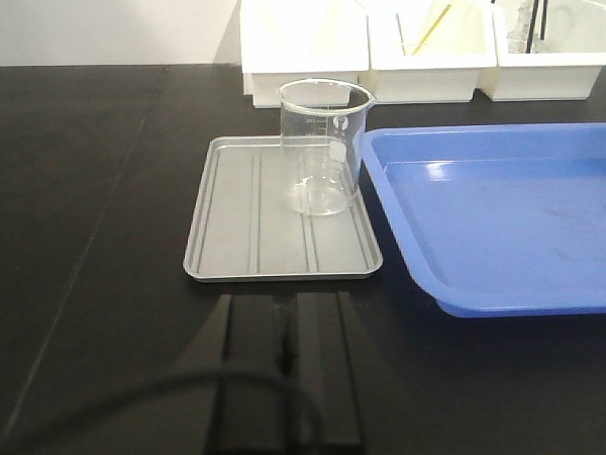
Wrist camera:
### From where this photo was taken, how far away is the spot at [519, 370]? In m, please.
0.303

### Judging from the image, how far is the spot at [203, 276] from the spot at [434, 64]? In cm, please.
41.6

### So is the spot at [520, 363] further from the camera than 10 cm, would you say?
yep

